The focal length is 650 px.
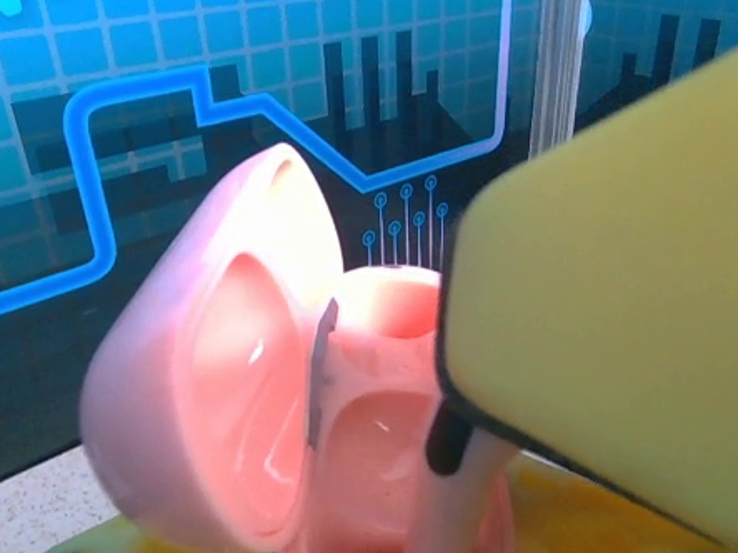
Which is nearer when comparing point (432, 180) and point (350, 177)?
point (350, 177)

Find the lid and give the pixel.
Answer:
[207,385]

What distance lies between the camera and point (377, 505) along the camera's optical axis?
0.226 feet

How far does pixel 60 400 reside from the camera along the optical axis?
0.55m

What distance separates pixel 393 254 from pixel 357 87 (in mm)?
198

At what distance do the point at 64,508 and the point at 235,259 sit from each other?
1.736 feet

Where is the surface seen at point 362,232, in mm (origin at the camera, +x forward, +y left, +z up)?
(694, 7, 48)

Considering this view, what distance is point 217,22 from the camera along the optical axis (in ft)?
1.68

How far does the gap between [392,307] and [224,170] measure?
1.626 ft

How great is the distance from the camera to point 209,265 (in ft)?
0.19

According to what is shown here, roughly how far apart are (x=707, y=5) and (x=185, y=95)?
510 mm

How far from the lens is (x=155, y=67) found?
496mm

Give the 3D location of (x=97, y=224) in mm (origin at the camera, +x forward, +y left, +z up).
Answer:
(512, 214, 42)

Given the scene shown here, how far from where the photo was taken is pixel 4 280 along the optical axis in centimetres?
48.4

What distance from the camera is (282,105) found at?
1.891 feet

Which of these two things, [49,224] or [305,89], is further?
[305,89]

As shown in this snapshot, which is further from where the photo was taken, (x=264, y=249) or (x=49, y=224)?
(x=49, y=224)

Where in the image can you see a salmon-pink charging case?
(398,518)

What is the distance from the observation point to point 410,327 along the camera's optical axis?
0.10 meters
